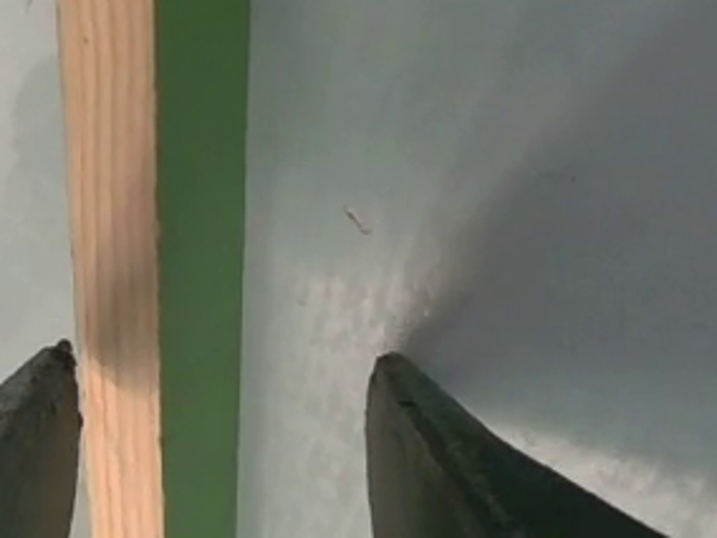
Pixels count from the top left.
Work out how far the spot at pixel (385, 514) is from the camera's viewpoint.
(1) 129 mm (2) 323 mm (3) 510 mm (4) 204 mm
(1)
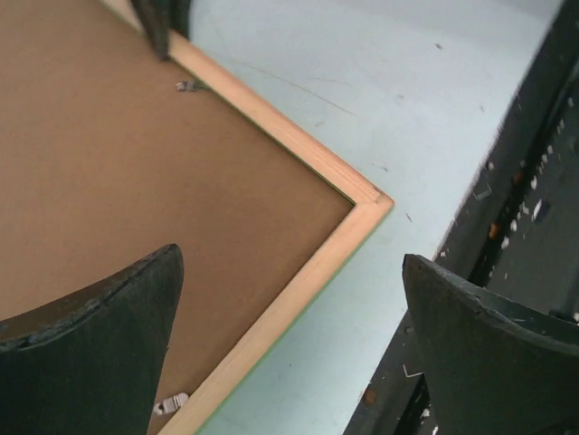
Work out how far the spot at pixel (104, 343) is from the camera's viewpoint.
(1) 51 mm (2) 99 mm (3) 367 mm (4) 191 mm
(2)
